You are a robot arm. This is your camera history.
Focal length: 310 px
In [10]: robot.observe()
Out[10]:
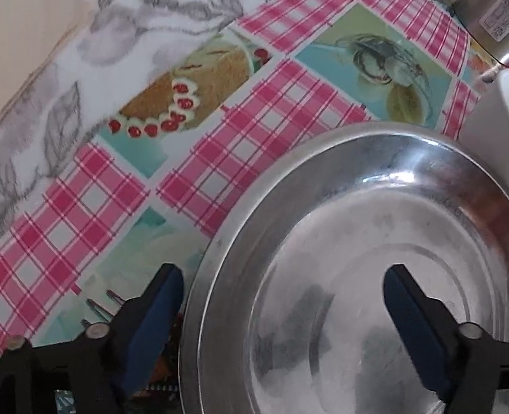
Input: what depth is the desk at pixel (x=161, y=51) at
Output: 17.5 centimeters
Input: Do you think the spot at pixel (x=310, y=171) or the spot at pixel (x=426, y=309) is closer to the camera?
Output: the spot at pixel (x=426, y=309)
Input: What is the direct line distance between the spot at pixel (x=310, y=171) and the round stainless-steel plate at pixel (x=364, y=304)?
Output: 7.6 centimeters
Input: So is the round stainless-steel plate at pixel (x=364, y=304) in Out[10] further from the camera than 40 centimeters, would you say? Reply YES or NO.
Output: NO
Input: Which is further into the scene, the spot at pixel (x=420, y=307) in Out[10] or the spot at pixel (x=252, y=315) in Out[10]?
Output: the spot at pixel (x=252, y=315) in Out[10]
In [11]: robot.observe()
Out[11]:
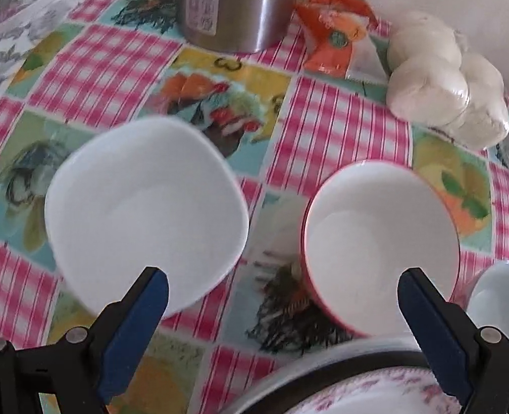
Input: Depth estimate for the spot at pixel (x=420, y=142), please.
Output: 27.4 centimeters
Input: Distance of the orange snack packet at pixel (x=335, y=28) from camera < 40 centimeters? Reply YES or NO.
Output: YES
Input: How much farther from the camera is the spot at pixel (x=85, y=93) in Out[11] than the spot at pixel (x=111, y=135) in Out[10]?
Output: 9.0 centimeters
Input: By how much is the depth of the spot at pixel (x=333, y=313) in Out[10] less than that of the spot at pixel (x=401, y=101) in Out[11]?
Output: 10.7 centimeters
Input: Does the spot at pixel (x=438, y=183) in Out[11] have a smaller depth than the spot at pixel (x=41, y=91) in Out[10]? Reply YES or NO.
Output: NO
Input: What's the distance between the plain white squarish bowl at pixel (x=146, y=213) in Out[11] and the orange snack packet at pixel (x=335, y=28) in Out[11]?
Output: 23.7 centimeters
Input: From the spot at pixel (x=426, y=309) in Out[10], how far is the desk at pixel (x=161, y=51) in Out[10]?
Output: 19.6 centimeters
